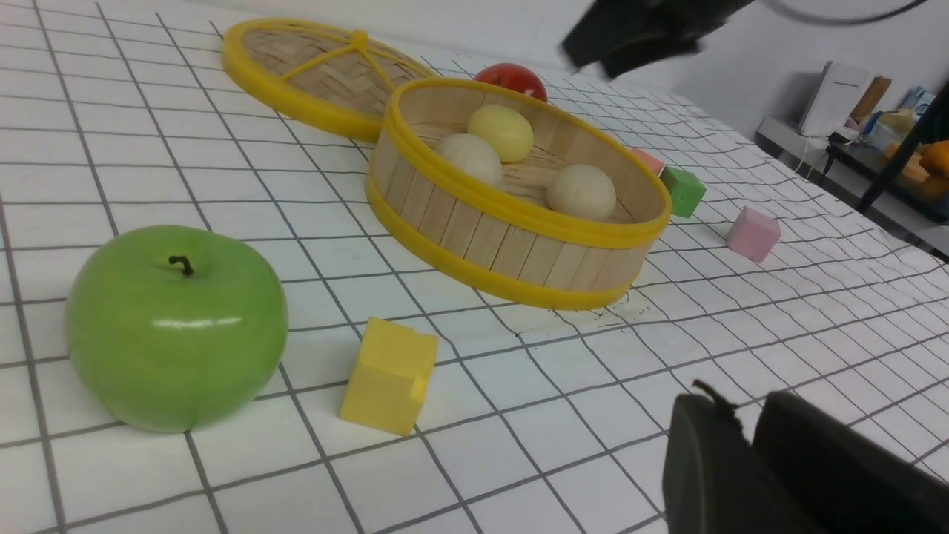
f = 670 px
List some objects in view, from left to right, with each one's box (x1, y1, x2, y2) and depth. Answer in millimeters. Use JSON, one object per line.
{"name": "green apple", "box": [65, 225, 288, 432], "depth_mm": 233}
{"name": "round bamboo steamer basket", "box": [222, 19, 437, 142], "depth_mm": 554}
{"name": "yellow cube", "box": [339, 317, 437, 436], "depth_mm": 294}
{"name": "round bamboo steamer basket", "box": [366, 79, 671, 310], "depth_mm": 405}
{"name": "white egg", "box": [435, 134, 503, 187], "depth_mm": 446}
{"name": "red apple", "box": [474, 63, 547, 102], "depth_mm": 602}
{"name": "white egg", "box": [546, 164, 616, 220], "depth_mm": 477}
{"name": "green cube", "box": [660, 166, 706, 218], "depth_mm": 639}
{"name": "pink cube", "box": [727, 206, 781, 263], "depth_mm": 620}

